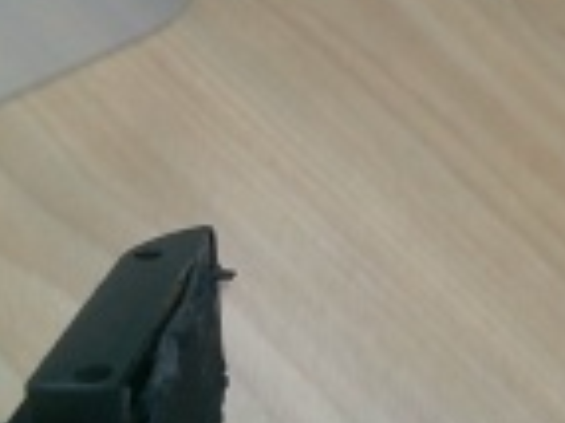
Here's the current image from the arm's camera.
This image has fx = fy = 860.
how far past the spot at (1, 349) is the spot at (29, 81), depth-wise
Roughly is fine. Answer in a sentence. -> Along the optical axis, the spot at (29, 81) is offset behind the spot at (1, 349) by 34 millimeters.
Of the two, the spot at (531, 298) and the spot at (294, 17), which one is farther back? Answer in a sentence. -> For the spot at (531, 298) versus the spot at (294, 17), the deeper object is the spot at (294, 17).
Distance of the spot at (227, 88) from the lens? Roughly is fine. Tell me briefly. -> The depth at the spot at (227, 88) is 229 millimeters.
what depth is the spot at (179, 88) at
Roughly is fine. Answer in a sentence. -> In this image, the depth of the spot at (179, 88) is roughly 225 millimeters.
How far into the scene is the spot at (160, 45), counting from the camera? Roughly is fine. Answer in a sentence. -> Looking through the camera, the spot at (160, 45) is about 231 millimeters away.
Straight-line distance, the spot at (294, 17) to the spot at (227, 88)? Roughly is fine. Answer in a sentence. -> The real-world distance between the spot at (294, 17) and the spot at (227, 88) is approximately 36 millimeters.
